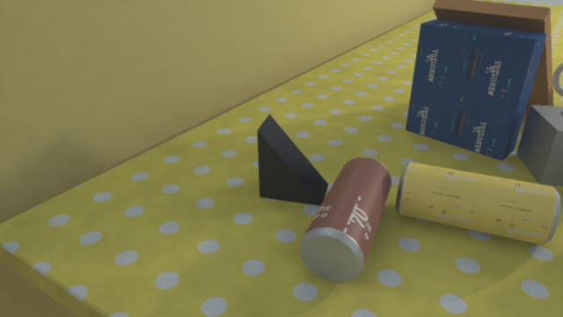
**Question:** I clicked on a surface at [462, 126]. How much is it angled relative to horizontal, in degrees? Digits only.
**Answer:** 90

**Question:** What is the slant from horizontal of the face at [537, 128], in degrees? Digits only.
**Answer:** 90

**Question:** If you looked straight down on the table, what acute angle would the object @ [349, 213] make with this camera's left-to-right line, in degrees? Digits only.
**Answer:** 68

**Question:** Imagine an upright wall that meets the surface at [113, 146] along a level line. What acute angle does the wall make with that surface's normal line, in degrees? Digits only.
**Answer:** 90

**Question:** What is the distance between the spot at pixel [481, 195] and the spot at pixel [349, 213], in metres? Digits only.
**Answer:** 0.128

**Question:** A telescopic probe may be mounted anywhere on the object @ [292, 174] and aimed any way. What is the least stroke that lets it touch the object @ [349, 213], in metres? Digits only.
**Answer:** 0.020

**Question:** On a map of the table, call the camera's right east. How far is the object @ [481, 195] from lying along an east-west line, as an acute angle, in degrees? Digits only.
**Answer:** 22

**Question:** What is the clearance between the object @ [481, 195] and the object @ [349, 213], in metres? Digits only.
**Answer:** 0.008

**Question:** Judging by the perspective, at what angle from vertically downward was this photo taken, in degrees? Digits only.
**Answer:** 62

